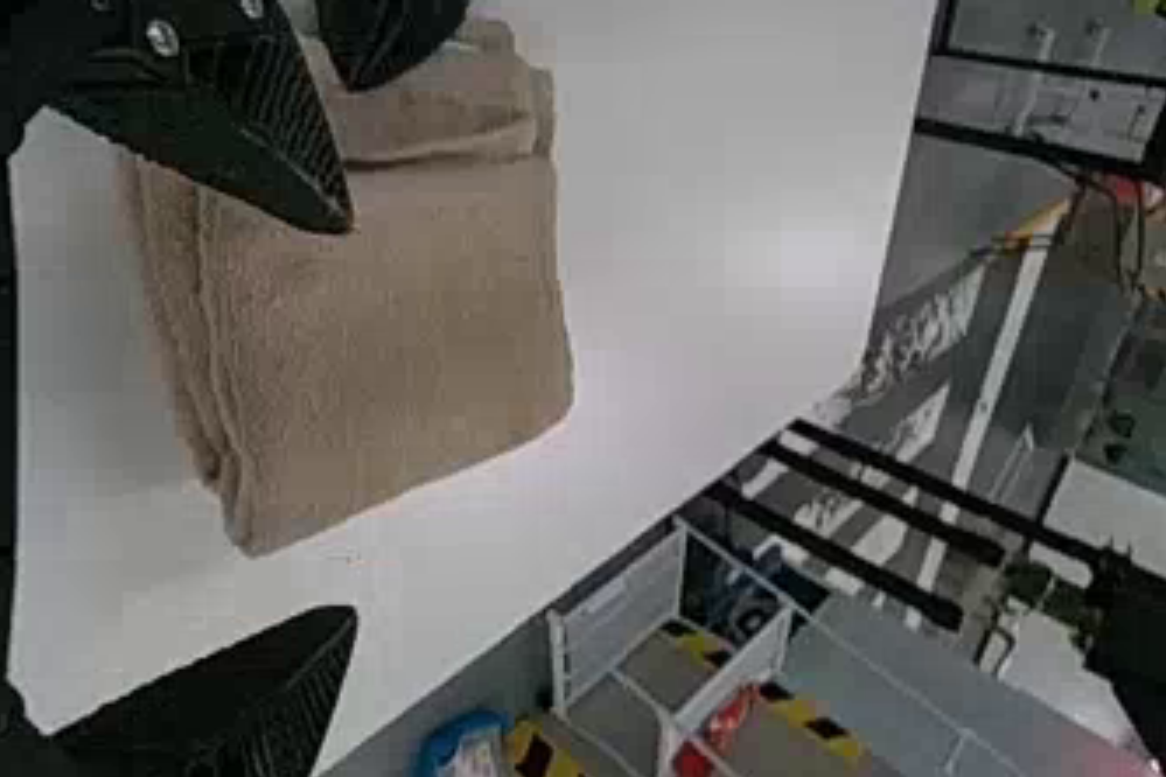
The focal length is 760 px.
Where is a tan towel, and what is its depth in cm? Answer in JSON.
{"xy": [365, 348], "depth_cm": 32.1}
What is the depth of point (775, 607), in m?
2.669
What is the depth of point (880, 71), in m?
0.652
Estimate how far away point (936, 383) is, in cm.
424.4
